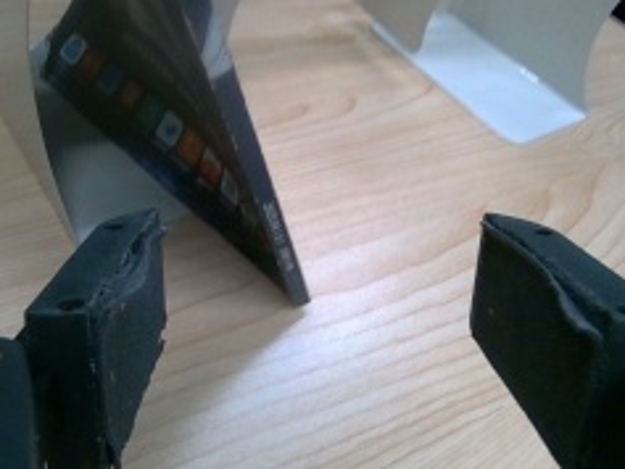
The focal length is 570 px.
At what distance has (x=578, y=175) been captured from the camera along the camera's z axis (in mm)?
343

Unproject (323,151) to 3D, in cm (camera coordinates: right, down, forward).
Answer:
(0.5, -4.2, 29.3)

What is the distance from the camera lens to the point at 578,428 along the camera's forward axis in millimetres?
76

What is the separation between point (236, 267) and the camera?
0.228 m

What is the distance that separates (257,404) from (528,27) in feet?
1.093

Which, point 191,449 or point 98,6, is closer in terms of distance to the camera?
point 191,449

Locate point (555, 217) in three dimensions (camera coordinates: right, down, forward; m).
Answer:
(0.125, -0.009, 0.309)

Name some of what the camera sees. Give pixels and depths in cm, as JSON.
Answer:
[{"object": "magazine", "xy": [167, 104], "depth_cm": 24.6}]

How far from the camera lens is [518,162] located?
336mm

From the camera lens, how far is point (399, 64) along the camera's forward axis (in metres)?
0.374

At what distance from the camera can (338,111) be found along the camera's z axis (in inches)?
12.63

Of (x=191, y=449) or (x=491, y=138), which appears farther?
(x=491, y=138)

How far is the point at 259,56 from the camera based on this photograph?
0.336m

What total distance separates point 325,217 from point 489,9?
0.253m

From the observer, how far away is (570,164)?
348mm

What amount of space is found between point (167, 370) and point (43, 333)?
12.9cm

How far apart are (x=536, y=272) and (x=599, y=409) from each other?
2.0 centimetres

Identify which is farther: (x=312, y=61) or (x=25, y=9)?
(x=312, y=61)
